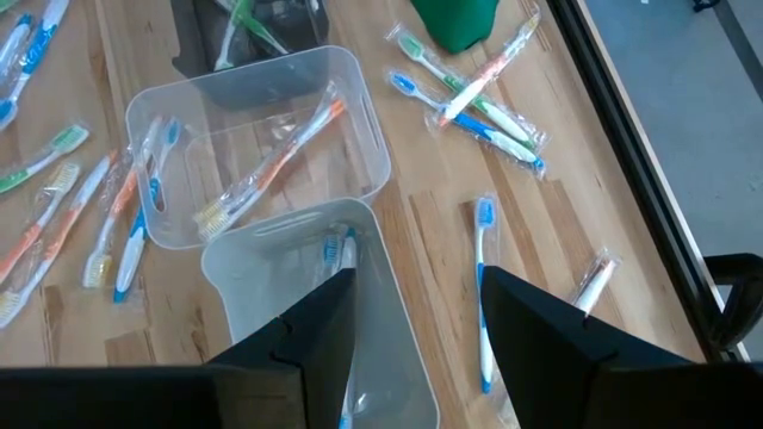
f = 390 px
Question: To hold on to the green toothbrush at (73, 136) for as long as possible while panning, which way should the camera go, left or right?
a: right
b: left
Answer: b

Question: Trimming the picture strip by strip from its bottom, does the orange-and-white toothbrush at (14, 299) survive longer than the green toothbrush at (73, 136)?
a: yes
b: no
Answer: b

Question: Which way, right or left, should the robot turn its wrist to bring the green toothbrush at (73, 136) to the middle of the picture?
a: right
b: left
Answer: b

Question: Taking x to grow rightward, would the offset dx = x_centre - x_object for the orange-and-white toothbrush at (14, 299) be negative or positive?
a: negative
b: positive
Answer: b

